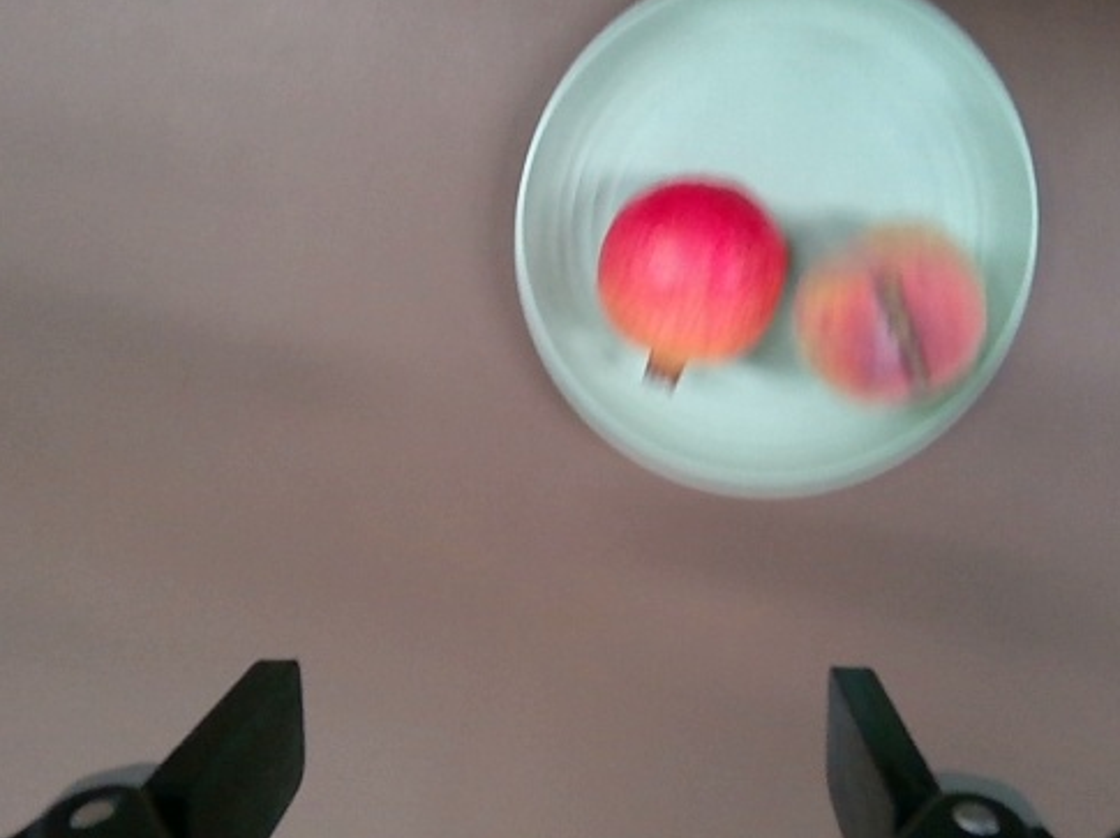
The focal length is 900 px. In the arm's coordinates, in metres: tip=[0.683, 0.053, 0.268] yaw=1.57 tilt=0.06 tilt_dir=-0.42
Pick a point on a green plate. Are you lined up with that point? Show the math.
Green plate: at (802, 79)
Going straight down, the gripper lands at: (617, 396)
Gap right in the image ~ 0.083 m
Gap up in the image ~ 0.140 m
Image right, in the arm's axes = (cos(yaw), sin(yaw)) = (cos(1.57), sin(1.57)) = (0.001, 1.000)
Image up, in the arm's axes = (-sin(yaw), cos(yaw)) = (-1.000, 0.001)
Move = gap right * image right + gap up * image up = 0.083 * (0.001, 1.000) + 0.140 * (-1.000, 0.001) = (-0.140, 0.083) m
Target = tip + move = (0.683, 0.053) + (-0.140, 0.083) = (0.543, 0.136) m
Length of the move = sqrt((-0.140)**2 + 0.083**2) = 0.163 m
Lined up (within 0.02 m)? 0.163 >= 0.02, so no
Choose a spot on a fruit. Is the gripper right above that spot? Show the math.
Fruit: at (696, 259)
Going straight down, the gripper lands at: (617, 396)
Gap right in the image ~ 0.034 m
Gap up in the image ~ 0.064 m
Image right, in the arm's axes = (cos(yaw), sin(yaw)) = (cos(1.57), sin(1.57)) = (0.001, 1.000)
Image up, in the arm's axes = (-sin(yaw), cos(yaw)) = (-1.000, 0.001)
Move = gap right * image right + gap up * image up = 0.034 * (0.001, 1.000) + 0.064 * (-1.000, 0.001) = (-0.064, 0.034) m
Target = tip + move = (0.683, 0.053) + (-0.064, 0.034) = (0.619, 0.087) m
Length of the move = sqrt((-0.064)**2 + 0.034**2) = 0.072 m
Lined up (within 0.02 m)? 0.072 >= 0.02, so no
